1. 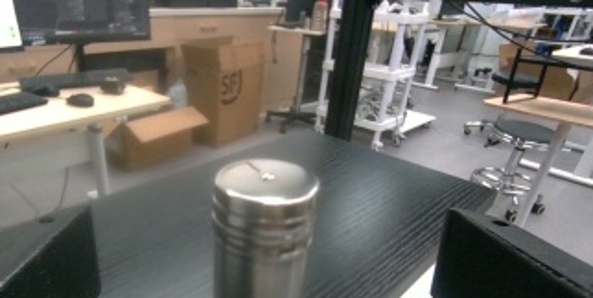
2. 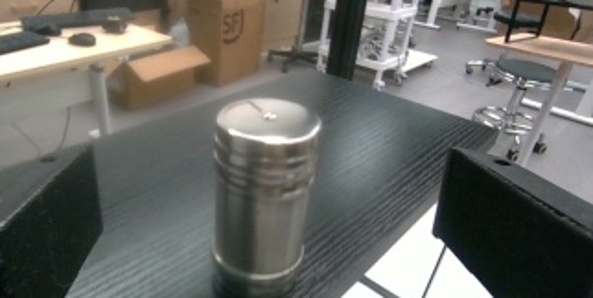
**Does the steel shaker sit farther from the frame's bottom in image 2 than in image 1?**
Yes

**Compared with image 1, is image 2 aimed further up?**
No

